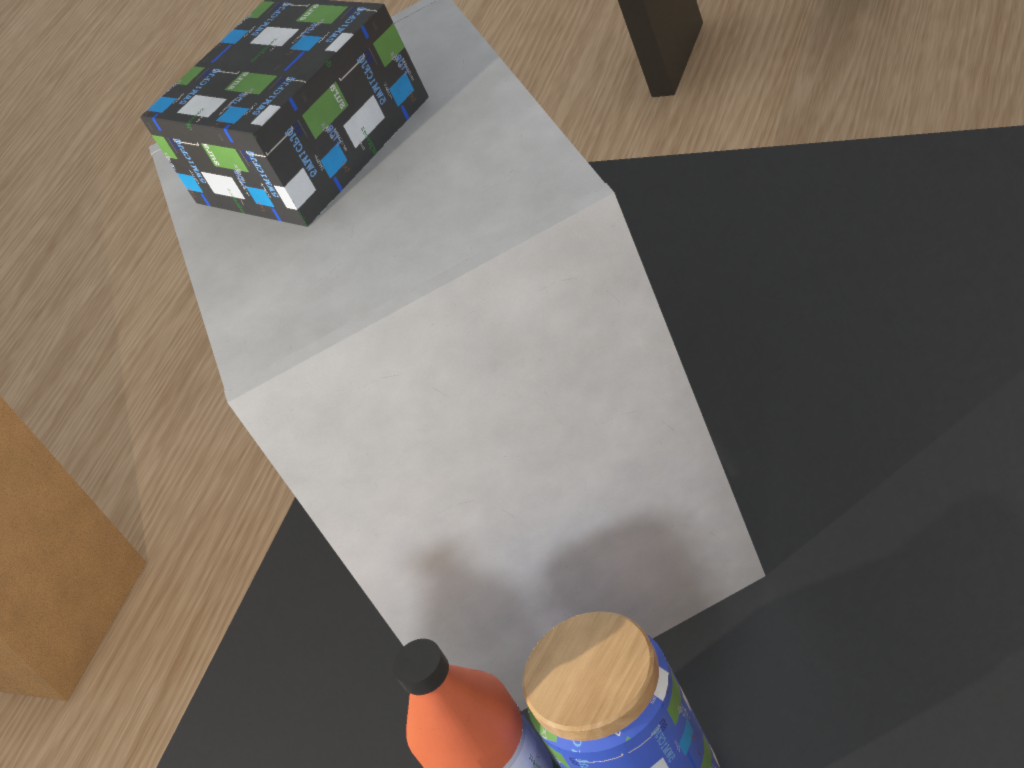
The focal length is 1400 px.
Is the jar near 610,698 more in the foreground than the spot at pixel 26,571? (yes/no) yes
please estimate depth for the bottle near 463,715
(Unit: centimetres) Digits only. 81.9
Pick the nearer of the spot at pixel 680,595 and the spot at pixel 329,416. spot at pixel 329,416
